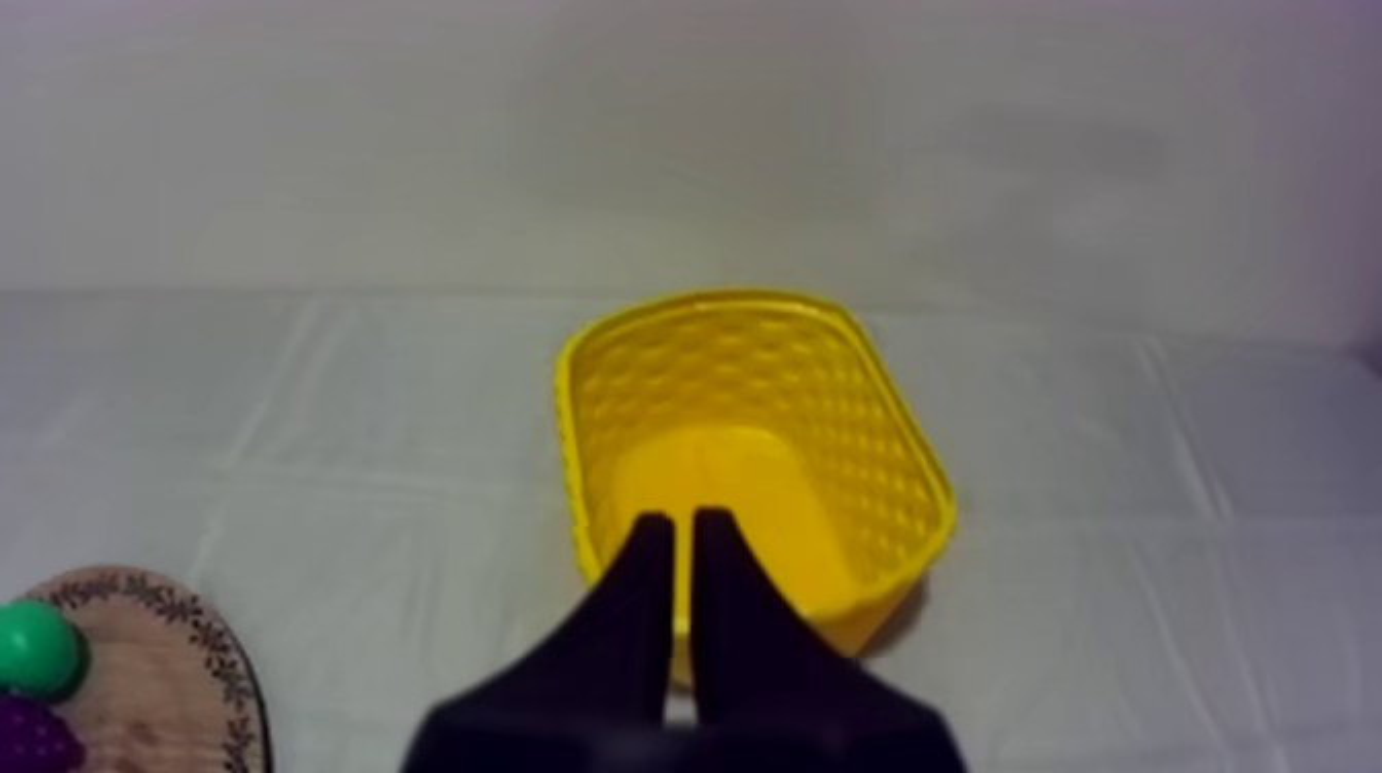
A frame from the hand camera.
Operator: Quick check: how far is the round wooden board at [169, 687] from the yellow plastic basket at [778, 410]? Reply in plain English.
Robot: Measured in 3D, the distance from the round wooden board at [169, 687] to the yellow plastic basket at [778, 410] is 42.3 centimetres.
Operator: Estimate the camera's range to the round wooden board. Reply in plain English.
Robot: From the lens, the round wooden board is about 37.1 centimetres away.
